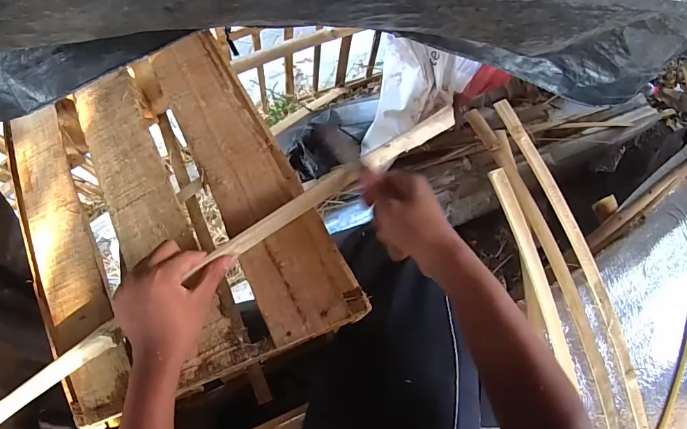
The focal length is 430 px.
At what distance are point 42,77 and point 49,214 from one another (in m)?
0.198

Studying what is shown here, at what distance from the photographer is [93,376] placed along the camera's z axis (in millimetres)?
374

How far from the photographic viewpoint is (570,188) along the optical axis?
52.14 inches

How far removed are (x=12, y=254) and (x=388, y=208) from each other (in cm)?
72.7

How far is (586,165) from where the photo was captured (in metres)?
1.273

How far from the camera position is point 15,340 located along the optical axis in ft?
1.975

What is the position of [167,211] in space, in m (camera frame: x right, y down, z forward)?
(-0.197, -0.006, 0.455)

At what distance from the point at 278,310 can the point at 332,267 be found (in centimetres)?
8.2

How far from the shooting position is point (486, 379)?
395 millimetres

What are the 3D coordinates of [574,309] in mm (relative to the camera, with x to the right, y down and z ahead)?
(381, 133, 608)

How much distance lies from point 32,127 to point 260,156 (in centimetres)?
33.7

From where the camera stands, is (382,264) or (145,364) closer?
(145,364)

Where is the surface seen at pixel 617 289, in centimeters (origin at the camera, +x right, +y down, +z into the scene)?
(48.4, 10.3, 62.6)

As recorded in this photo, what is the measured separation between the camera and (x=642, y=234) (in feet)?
2.216

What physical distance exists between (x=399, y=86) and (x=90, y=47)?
66.4 cm

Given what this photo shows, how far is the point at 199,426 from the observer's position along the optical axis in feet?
2.103

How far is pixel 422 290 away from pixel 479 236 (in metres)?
0.748

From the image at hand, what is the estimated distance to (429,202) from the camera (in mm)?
417

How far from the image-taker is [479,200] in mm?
1118
